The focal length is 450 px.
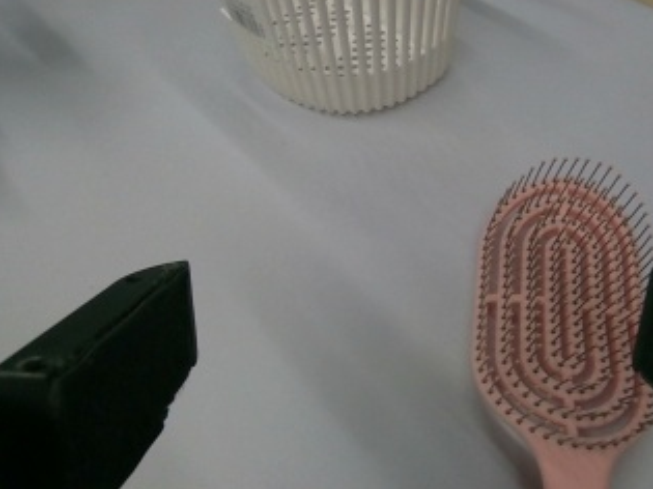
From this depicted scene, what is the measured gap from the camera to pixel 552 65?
0.862 feet

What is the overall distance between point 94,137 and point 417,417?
0.250 m

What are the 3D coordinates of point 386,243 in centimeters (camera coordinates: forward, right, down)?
(22.0, 3.0, 0.0)

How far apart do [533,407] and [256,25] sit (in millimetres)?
218

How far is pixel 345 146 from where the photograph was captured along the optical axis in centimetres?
25.5

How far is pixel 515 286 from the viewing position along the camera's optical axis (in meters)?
0.190

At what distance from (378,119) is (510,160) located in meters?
0.079

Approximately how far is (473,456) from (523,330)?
53mm

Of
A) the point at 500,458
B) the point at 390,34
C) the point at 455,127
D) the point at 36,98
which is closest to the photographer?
the point at 500,458

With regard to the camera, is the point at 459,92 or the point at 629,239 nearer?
the point at 629,239

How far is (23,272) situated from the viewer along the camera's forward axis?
246 millimetres

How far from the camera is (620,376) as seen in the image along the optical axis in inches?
6.40

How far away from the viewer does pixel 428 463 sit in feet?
0.556

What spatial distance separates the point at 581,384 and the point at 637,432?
23 millimetres

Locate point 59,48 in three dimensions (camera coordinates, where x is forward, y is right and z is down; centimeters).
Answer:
(34.3, -19.2, -14.2)

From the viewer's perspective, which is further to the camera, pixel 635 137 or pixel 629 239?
pixel 635 137

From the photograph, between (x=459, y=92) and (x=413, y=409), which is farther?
(x=459, y=92)

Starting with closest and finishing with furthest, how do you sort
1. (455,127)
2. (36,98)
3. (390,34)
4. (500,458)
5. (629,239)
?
(500,458) < (629,239) < (390,34) < (455,127) < (36,98)

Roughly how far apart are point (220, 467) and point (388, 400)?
71mm

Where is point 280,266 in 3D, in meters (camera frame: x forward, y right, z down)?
(0.223, -0.022, 0.011)

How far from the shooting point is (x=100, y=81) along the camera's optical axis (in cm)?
31.7

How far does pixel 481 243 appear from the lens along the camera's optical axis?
0.676ft

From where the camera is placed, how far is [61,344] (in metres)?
0.063
